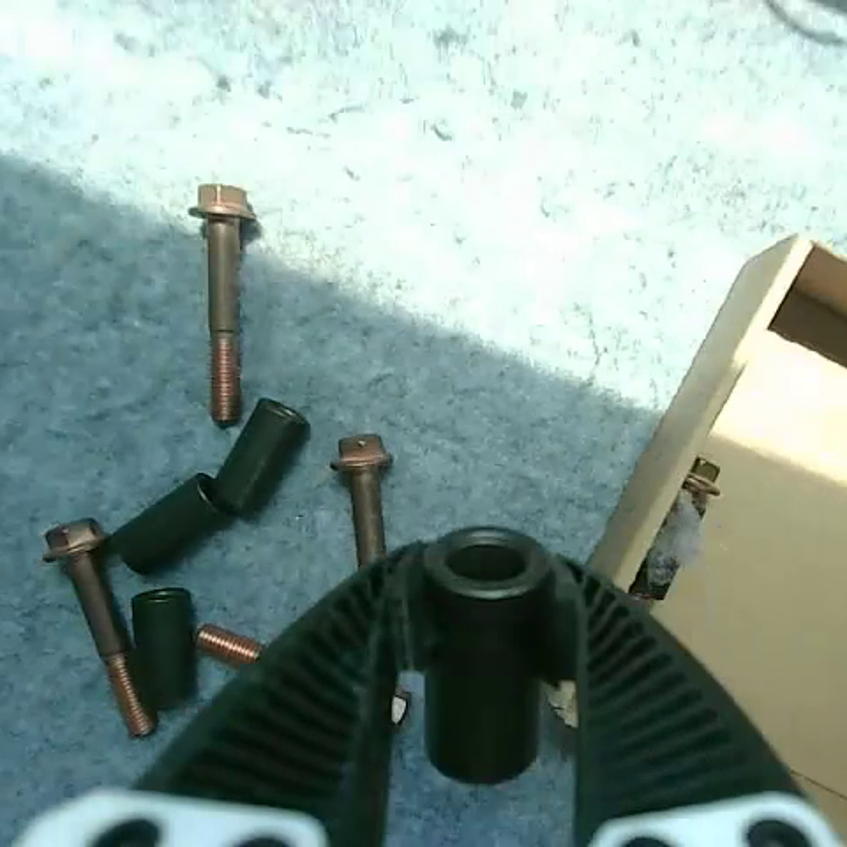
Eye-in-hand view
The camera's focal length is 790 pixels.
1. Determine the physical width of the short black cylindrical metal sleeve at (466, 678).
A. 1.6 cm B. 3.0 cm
A. 1.6 cm
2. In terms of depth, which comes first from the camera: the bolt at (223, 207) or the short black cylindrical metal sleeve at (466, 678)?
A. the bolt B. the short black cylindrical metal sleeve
B. the short black cylindrical metal sleeve
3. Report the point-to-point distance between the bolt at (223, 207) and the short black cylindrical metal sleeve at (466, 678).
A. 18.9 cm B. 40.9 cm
A. 18.9 cm
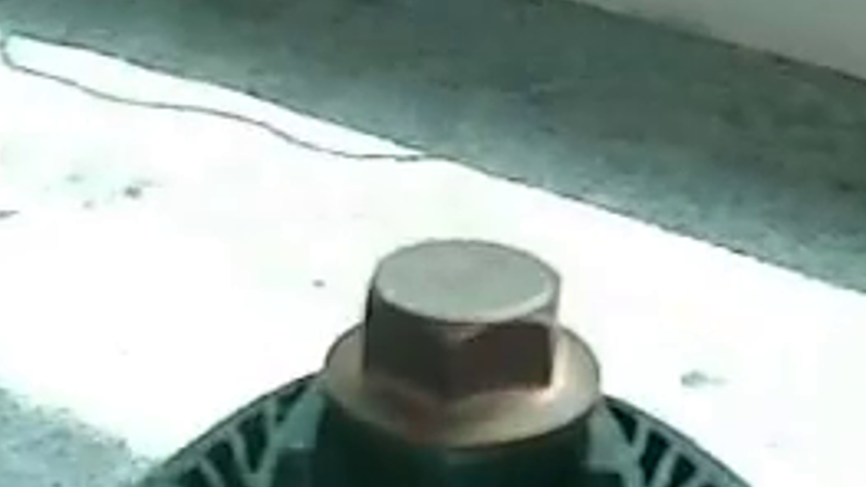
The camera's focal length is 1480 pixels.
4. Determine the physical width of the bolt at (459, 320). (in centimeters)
1.5 cm.
